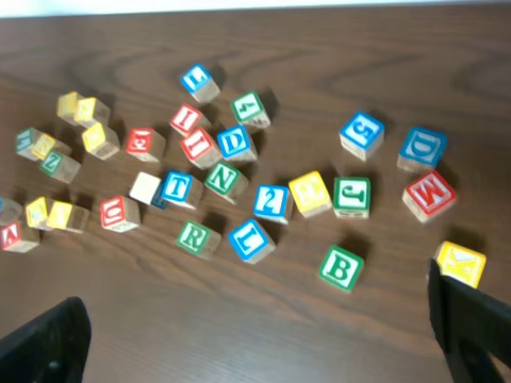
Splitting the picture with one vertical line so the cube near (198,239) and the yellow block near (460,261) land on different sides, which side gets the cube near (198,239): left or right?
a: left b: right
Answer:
a
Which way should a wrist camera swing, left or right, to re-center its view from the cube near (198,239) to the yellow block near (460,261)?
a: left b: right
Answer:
b
